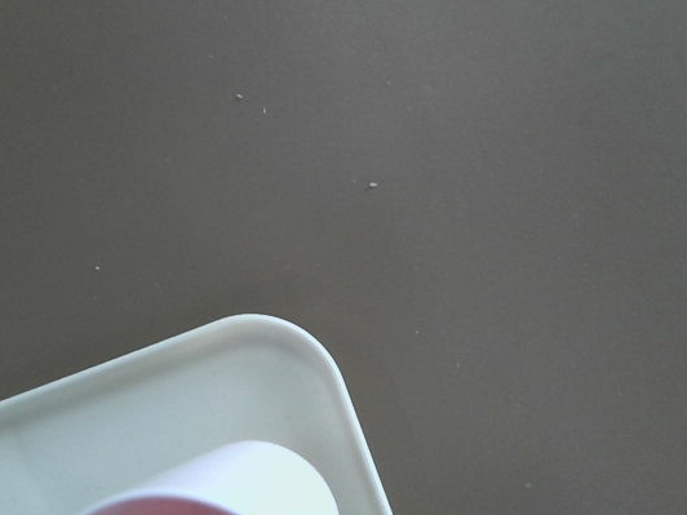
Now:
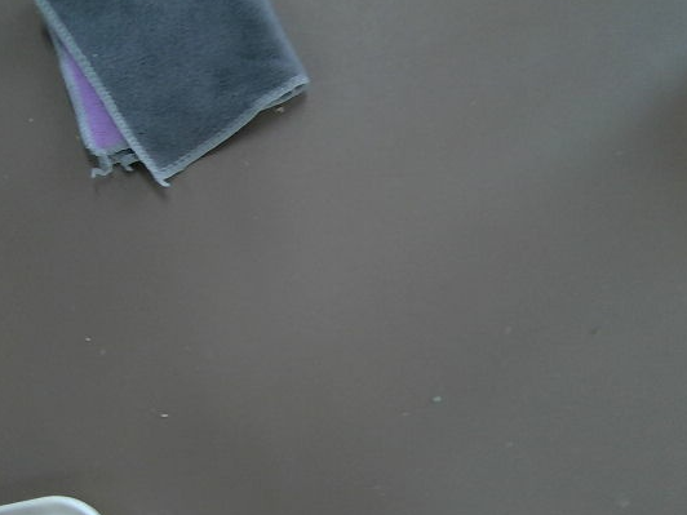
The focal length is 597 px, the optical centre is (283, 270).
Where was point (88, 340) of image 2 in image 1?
[243, 103]
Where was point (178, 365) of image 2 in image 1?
[381, 116]
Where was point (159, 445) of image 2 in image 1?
[372, 233]
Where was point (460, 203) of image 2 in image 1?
out of view
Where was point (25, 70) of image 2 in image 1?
out of view
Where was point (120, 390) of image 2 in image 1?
[302, 165]
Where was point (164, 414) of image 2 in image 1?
[372, 189]
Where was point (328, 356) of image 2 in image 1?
[605, 64]
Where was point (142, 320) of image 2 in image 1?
[317, 62]
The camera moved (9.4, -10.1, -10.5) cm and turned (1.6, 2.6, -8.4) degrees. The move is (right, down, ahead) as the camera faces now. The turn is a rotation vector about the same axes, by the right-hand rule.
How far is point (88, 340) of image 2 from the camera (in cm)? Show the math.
Match in image 1: (243, 103)
Lens distortion: small
Without the rotation = (243, 103) rotated by (-1.6, -2.6, 8.4) degrees = (240, 114)
Parallax in y = 114 - 340 = -226 px
Pixels from centre = 114 - 270 = -156 px
Depth = (focal length × move down - pixels from centre × move ahead) / parallax = (597 × (-10.1) - (-156) × (-10.5)) / (-226) = (-6029.7 - 1638) / (-226) = -7667.7 / (-226) = 33.9 cm
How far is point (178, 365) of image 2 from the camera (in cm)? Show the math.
Match in image 1: (381, 116)
Lens distortion: small
Without the rotation = (381, 116) rotated by (-1.6, -2.6, 8.4) degrees = (373, 148)
Parallax in y = 148 - 365 = -217 px
Pixels from centre = 148 - 270 = -122 px
Depth = (focal length × move down - pixels from centre × move ahead) / parallax = (597 × (-10.1) - (-122) × (-10.5)) / (-217) = (-6029.7 - 1281) / (-217) = -7310.7 / (-217) = 33.7 cm
